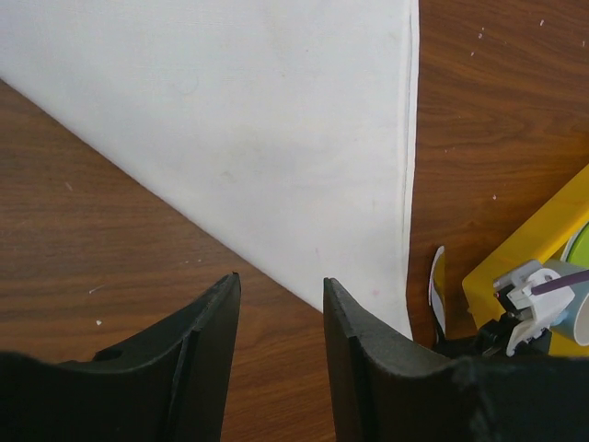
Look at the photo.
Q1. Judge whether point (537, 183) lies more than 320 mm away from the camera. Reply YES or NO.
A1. YES

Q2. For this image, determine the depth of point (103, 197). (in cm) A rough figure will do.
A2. I'd estimate 25 cm.

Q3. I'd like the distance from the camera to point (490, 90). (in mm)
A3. About 381 mm from the camera.

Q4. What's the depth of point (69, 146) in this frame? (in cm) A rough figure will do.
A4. Roughly 23 cm from the viewpoint.

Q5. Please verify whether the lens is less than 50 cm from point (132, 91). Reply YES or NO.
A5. YES

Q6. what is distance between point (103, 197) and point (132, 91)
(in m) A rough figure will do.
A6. Best guess: 0.08 m.

